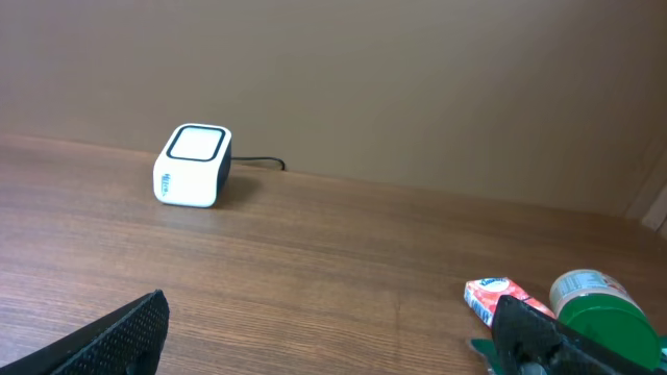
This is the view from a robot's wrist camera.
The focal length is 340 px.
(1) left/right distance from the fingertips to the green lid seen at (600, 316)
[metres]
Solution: The side offset from the fingertips to the green lid seen at (600, 316) works out to 0.235 m to the right.
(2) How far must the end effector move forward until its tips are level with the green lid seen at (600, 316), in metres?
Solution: Ignoring sideways offset, the green lid seen at (600, 316) is ahead of the fingertips along the gripper's pointing direction by 0.148 m.
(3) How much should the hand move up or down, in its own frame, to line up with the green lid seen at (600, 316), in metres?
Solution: The tool-frame vertical offset from the gripper line to the green lid seen at (600, 316) comes out to 0.153 m down.
